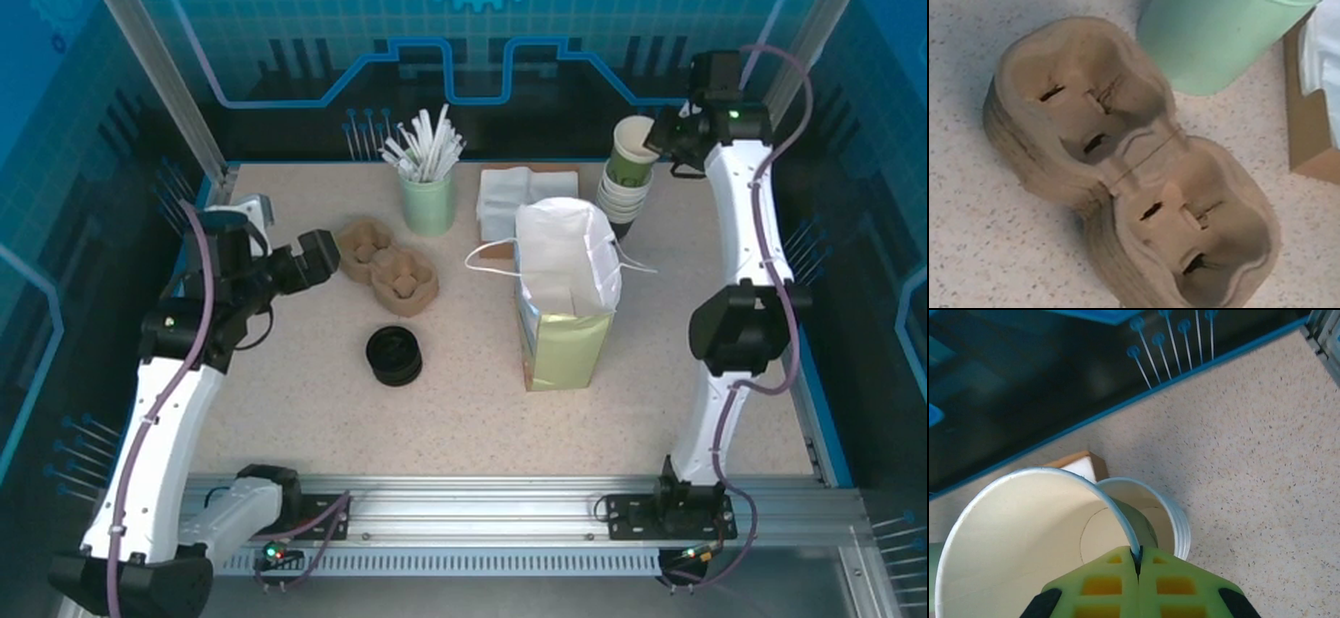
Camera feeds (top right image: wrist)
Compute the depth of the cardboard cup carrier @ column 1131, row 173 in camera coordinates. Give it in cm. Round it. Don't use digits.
Thirty-four centimetres
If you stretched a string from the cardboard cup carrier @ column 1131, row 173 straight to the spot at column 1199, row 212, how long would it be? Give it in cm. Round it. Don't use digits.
Eight centimetres
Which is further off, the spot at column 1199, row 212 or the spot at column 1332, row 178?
The spot at column 1332, row 178
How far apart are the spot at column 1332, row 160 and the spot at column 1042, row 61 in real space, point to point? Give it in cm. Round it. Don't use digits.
Twenty-seven centimetres
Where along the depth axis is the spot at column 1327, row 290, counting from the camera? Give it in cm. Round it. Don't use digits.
Forty-seven centimetres
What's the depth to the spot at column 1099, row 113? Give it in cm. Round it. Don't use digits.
Thirty-nine centimetres
